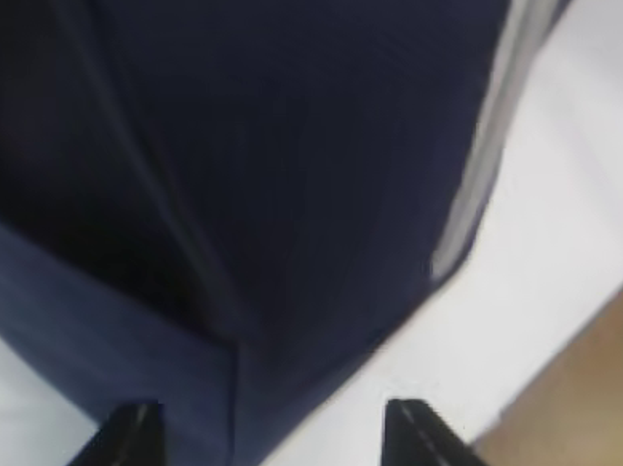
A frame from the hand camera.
Question: Which is nearer to the camera, would you say: the spot at pixel [569, 102] or the spot at pixel [569, 422]?
Answer: spot at pixel [569, 102]

Question: Along the viewing direction, how far away is the spot at pixel [519, 280]? [mm] Leave out the unit.
Answer: 383

Question: Find the distance between the spot at pixel [569, 123] and the spot at pixel [519, 280]. [mm] Leave out the unit.
Answer: 89

Question: The spot at pixel [569, 123] — depth? [mm] Leave out the unit.
Answer: 412

Question: Tell me the distance between the spot at pixel [569, 102] and the spot at pixel [507, 243]. [mm] Leave out the unit.
Answer: 86

Question: Find the depth of the spot at pixel [31, 442]. [mm] Leave out the unit.
Answer: 288

